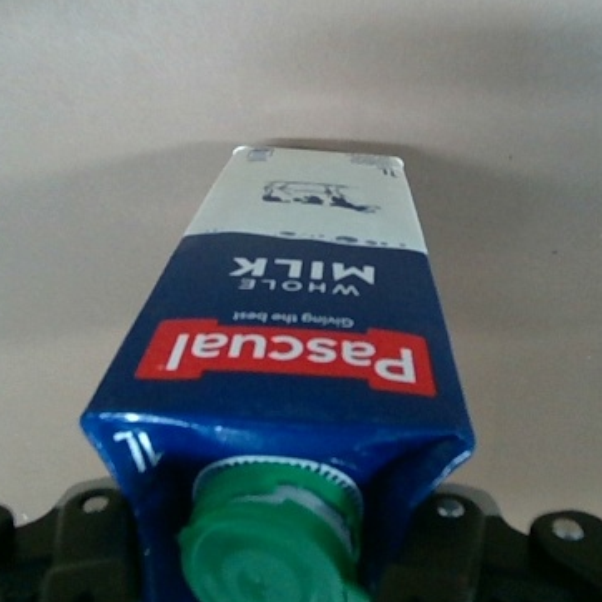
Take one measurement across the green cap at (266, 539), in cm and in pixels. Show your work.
Real size ≈ 3.1 cm
Endpoints: (180, 539), (358, 539)
Size in the image = 358 - 180 = 178 px
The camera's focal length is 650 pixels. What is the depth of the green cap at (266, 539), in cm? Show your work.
Distance from the camera = focal length * real size / size in the image = 650 * 3.1 / 178 = 11.3 cm
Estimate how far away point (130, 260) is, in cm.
34.0
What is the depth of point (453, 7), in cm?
30.6
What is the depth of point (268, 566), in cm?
10.7
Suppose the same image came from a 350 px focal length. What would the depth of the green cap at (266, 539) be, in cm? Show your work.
Distance from the camera = focal length * real size / size in the image = 350 * 3.1 / 178 = 6.1 cm
